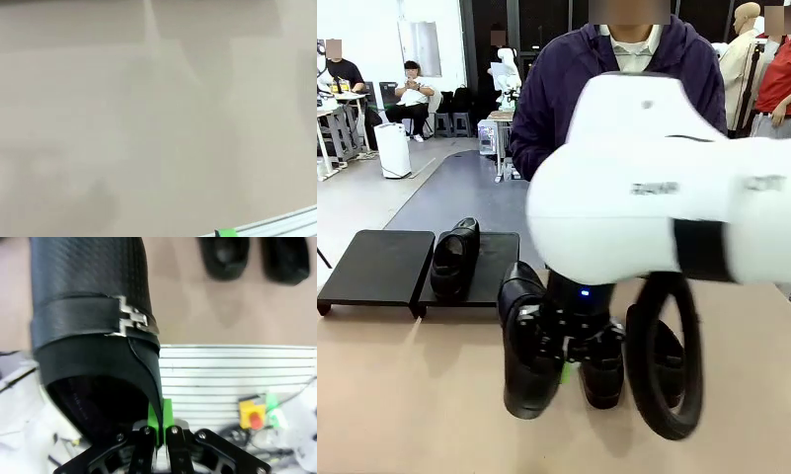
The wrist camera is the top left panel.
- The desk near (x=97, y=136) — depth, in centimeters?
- The depth is 43.1 cm.
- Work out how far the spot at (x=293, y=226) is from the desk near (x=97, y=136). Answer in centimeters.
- Approximately 47.5 cm.
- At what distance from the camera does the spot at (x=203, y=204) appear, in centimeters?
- The spot at (x=203, y=204) sits about 46.0 cm away.
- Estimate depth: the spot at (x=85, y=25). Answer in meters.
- It's roughly 0.443 m from the lens.
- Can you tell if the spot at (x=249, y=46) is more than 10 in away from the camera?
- Yes
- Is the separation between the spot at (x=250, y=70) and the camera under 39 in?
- Yes
